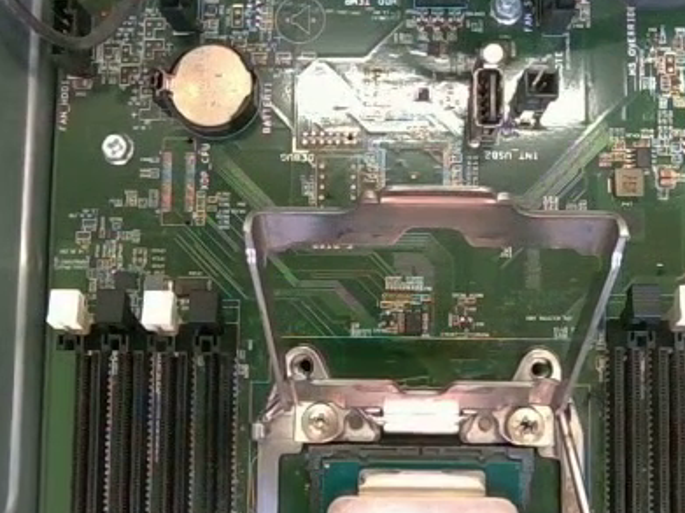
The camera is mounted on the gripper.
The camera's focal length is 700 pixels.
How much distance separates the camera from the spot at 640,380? Roughly 6.1 in from the viewpoint.
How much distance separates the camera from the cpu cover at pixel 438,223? Roughly 4.2 in from the viewpoint.
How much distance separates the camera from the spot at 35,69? Roughly 6.8 in from the viewpoint.
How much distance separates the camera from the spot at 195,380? Roughly 6.5 in from the viewpoint.
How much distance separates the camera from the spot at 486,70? Roughly 6.2 in from the viewpoint.
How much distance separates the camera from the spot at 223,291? Roughly 6.6 in from the viewpoint.
